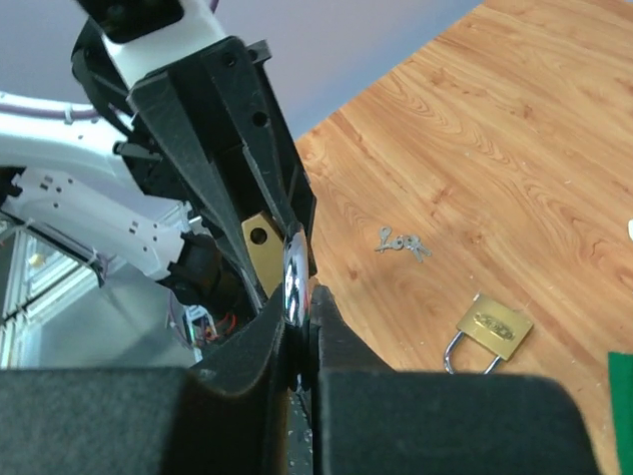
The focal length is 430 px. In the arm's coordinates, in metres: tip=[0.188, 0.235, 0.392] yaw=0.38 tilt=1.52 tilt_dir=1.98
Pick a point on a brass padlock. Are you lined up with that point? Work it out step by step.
Brass padlock: pixel (494, 325)
Where the gripper would land if lowered straight down: (467, 470)
Error right in the image ≈ 0.058 m
Error up in the image ≈ 0.137 m
Image right, in the arm's axes = (cos(yaw), sin(yaw)) = (cos(0.38), sin(0.38)) = (0.929, 0.371)
Image up, in the arm's axes = (-sin(yaw), cos(yaw)) = (-0.371, 0.929)
Move = error right * image right + error up * image up = 0.058 * (0.929, 0.371) + 0.137 * (-0.371, 0.929) = (0.003, 0.149) m
Target = tip + move = (0.188, 0.235) + (0.003, 0.149) = (0.191, 0.384) m
Distance to move = sqrt(0.003^2 + 0.149^2) = 0.149 m
Lined up (within 0.02 m)? 0.149 >= 0.02, so no
